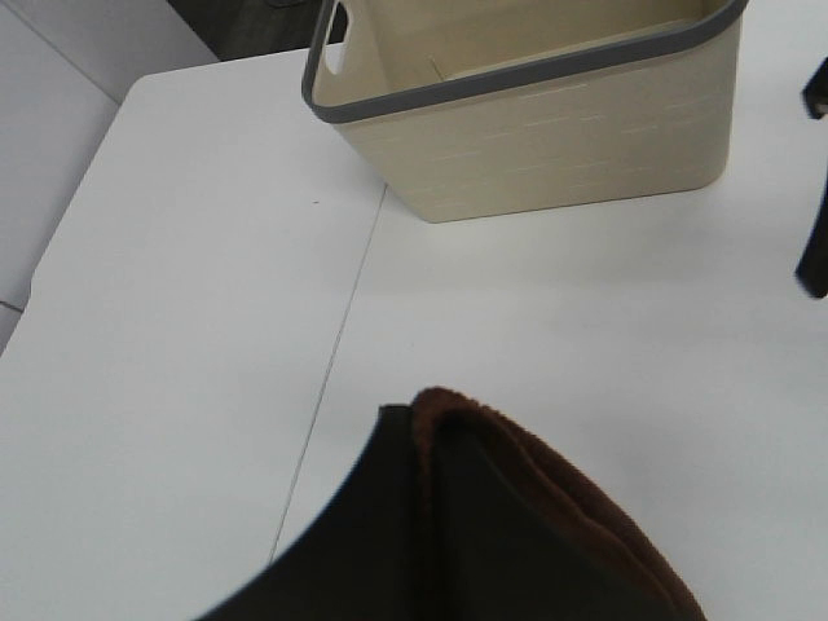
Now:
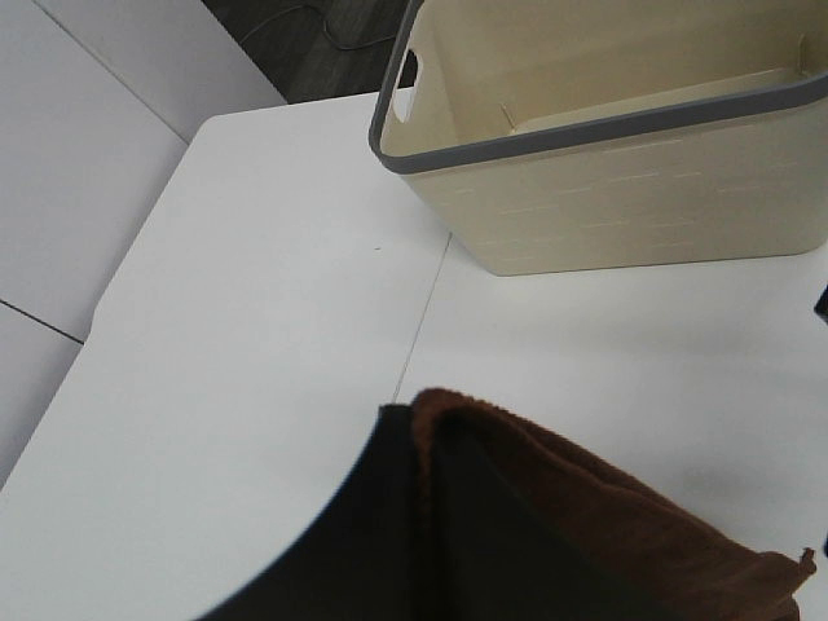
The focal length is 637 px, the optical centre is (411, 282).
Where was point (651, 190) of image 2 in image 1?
[565, 133]
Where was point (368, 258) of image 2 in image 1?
[308, 211]
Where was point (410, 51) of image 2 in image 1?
[340, 4]
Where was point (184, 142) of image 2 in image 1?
[115, 104]
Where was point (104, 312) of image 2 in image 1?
[43, 278]
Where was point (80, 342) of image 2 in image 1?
[19, 310]
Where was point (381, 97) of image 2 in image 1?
[311, 51]
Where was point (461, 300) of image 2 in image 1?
[399, 247]
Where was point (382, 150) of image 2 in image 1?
[314, 101]
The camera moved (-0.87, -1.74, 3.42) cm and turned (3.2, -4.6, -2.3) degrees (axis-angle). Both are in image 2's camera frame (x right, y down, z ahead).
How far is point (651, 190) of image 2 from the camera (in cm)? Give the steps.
Match in image 1: (565, 133)
Lens distortion: small
Without the rotation = (565, 133) rotated by (-3.2, 4.6, 2.3) degrees = (624, 174)
Disparity in x = 624 - 651 = -27 px
Pixels from centre = 624 - 411 = 213 px
Depth = (focal length × move right - pixels from centre × move ahead) / disparity = (637 × (-0.87) - 213 × 3.42) / (-27) = (-554.19 - 728.46) / (-27) = -1282.65 / (-27) = 47.5 cm
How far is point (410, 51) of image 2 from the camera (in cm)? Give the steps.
Match in image 1: (340, 4)
Lens distortion: small
Without the rotation = (340, 4) rotated by (-3.2, 4.6, 2.3) degrees = (403, 45)
Disparity in x = 403 - 410 = -7 px, too small to triangulate
Estimated depth ≈ 61.6 cm
